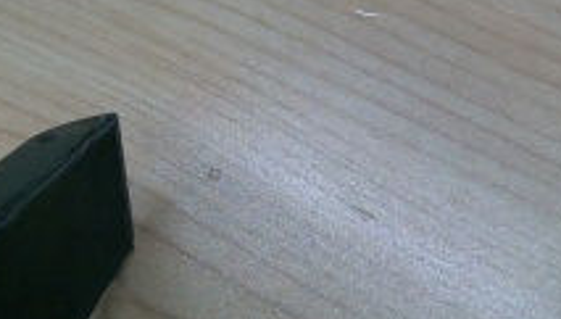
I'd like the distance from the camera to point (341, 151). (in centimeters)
About 10.6 centimeters
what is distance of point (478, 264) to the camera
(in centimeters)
About 9.6 centimeters
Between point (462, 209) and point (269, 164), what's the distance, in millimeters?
About 35 millimeters
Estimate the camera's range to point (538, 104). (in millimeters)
About 104 millimeters
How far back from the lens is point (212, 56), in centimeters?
About 11.6 centimeters
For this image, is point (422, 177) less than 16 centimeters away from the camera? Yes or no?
Yes
